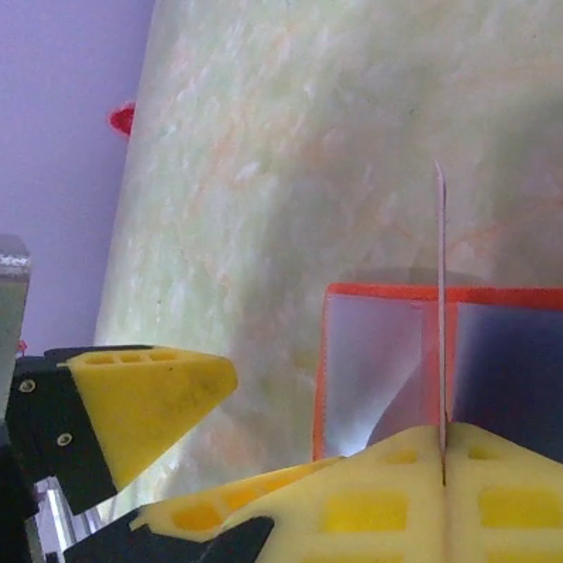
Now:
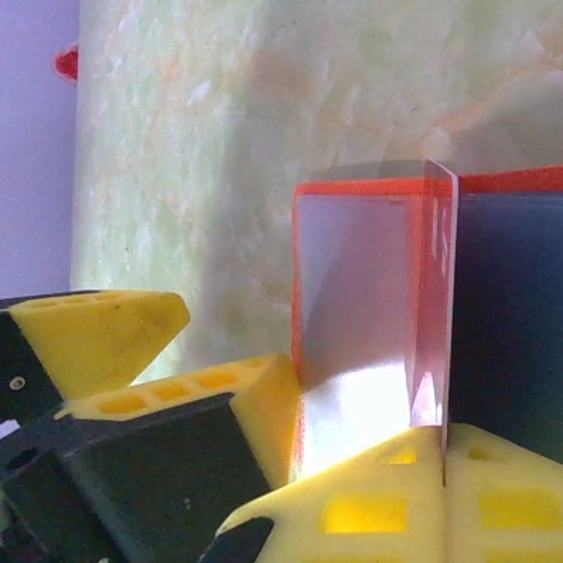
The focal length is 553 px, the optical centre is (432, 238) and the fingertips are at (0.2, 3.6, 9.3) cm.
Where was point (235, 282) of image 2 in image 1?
[264, 349]
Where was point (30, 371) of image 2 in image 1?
[78, 428]
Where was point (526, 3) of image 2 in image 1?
[547, 151]
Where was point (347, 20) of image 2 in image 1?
[391, 134]
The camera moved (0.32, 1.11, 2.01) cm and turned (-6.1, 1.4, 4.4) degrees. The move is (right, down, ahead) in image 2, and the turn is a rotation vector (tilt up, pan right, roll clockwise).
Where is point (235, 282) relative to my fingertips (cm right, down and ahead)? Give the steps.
Match in image 1: (264, 349)
Lens distortion: small
Without the rotation = (264, 349) rotated by (6.1, -1.4, -4.4) degrees = (259, 302)
Parallax in x = 259 - 235 = 24 px
Pixels from centre = 259 - 432 = -173 px
Depth = (focal length * move right - pixels from centre * move ahead) / parallax = (553 * 0.32 - (-173) * 2.01) / 24 = (176.96 - (-347.73)) / 24 = 524.69 / 24 = 21.9 cm
Right of the camera = (x - centre x) * depth / focal length = (235 - 432) * 21.9 / 553 = -7.8 cm
Down from the camera = (y - centre y) * depth / focal length = (282 - 238) * 21.9 / 553 = 1.7 cm
Offset = (right, down, depth) - fingertips = (-7.8, 1.7, 21.9) - (0.2, 3.6, 9.3) = (-8.0, -1.9, 12.6) cm
Is that point where the fingertips would close? no
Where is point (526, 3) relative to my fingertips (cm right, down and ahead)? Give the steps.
Match in image 1: (547, 151)
Lens distortion: small
Without the rotation = (547, 151) rotated by (6.1, -1.4, -4.4) degrees = (526, 82)
Parallax in y = 82 - 3 = 79 px
Pixels from centre = 82 - 238 = -156 px
Depth = (focal length * move down - pixels from centre * move ahead) / parallax = (553 * 1.11 - (-156) * 2.01) / 79 = (613.83 - (-313.56)) / 79 = 927.39 / 79 = 11.7 cm
Right of the camera = (x - centre x) * depth / focal length = (526 - 432) * 11.7 / 553 = 2.0 cm
Down from the camera = (y - centre y) * depth / focal length = (3 - 238) * 11.7 / 553 = -5.0 cm
Offset = (right, down, depth) - fingertips = (2.0, -5.0, 11.7) - (0.2, 3.6, 9.3) = (1.8, -8.6, 2.4) cm
Is that point where the fingertips would close? no
